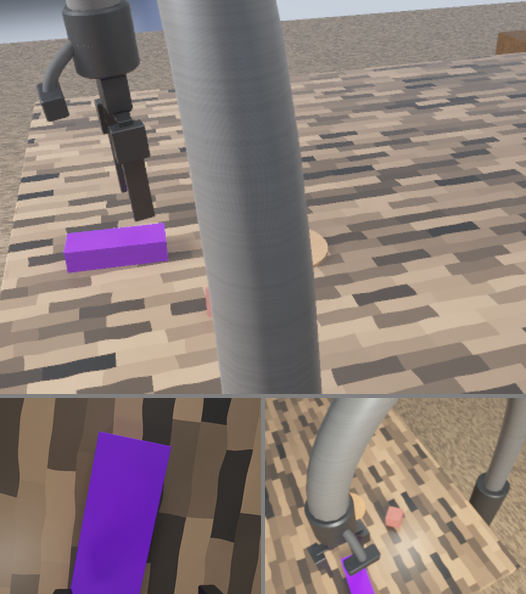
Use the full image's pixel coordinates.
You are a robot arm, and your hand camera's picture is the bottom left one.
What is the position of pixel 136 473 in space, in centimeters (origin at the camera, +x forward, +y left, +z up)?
(16.7, -0.3, 1.4)

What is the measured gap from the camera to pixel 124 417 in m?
0.190

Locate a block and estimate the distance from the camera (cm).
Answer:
[117,526], 16.9 cm

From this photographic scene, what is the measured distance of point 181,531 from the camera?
203 millimetres

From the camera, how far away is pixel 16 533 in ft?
0.624

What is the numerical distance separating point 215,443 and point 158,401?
1.96 inches

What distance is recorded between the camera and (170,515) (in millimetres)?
201

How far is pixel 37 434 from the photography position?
185 millimetres

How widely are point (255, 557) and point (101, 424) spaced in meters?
0.152

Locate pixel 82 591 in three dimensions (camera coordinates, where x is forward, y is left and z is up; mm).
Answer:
(171, 31, -61)

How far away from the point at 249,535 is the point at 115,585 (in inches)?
4.28

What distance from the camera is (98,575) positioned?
17.1 cm

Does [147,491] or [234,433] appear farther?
[234,433]

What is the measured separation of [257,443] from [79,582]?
0.516ft

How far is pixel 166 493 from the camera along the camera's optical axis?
0.199 metres

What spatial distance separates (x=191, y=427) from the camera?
196 millimetres
